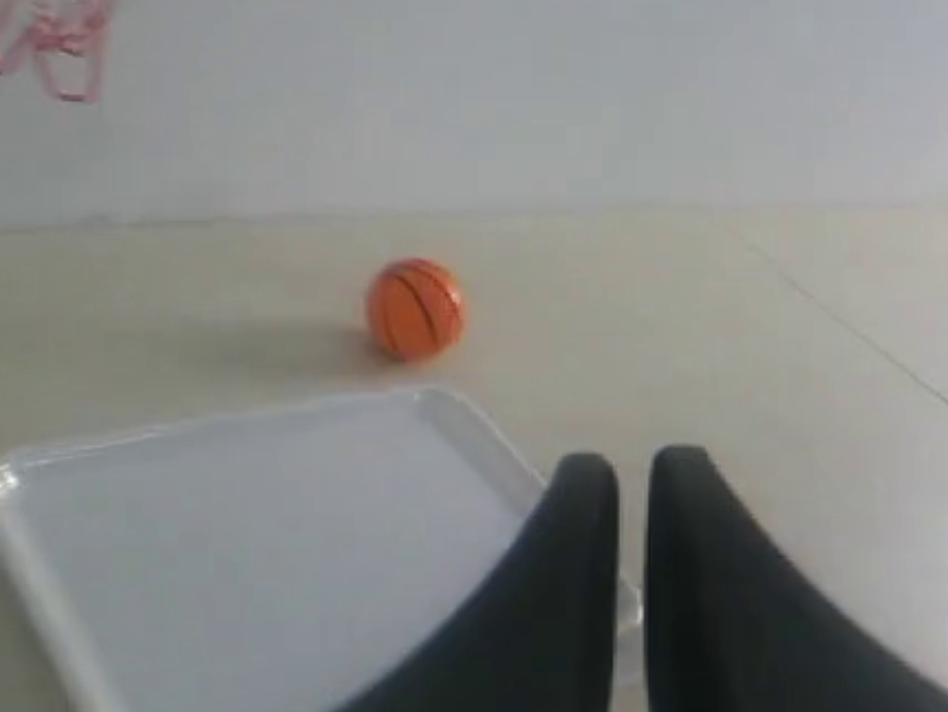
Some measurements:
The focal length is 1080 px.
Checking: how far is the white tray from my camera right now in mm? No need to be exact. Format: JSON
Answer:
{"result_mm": 484}
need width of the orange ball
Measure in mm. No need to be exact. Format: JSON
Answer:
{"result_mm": 57}
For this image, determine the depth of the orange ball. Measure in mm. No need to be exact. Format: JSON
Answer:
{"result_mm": 640}
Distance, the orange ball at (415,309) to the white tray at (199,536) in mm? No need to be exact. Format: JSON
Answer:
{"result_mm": 195}
